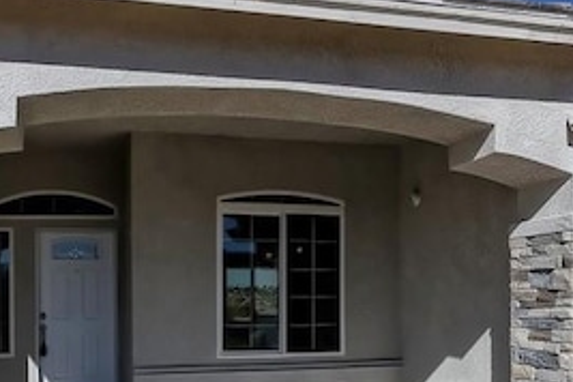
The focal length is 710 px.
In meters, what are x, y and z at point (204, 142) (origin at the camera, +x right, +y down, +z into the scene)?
(-1.01, -0.57, 8.77)

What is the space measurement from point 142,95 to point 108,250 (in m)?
4.82

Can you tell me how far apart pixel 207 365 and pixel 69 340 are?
209cm

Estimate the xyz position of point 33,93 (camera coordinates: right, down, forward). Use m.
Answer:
(-1.69, -0.64, 4.74)

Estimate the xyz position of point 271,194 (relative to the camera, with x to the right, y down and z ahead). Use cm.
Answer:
(-20, 6, 899)

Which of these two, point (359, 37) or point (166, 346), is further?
point (166, 346)

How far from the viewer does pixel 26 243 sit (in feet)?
29.9

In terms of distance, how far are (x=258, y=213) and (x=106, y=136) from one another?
2.09 m

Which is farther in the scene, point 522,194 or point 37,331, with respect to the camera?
point 37,331

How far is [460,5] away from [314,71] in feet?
3.83

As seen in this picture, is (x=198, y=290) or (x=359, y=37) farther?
(x=198, y=290)

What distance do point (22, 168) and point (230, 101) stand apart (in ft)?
15.5

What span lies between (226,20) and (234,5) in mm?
248

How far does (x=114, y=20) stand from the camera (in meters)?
4.99

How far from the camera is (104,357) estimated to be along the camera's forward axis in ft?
30.5

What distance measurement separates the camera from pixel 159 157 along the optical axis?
8578 millimetres

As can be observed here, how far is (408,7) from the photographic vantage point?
534 cm

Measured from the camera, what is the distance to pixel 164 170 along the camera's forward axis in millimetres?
8569

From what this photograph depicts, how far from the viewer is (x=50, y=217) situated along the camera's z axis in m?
9.23

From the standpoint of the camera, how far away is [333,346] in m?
9.02

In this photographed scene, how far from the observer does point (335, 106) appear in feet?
18.4
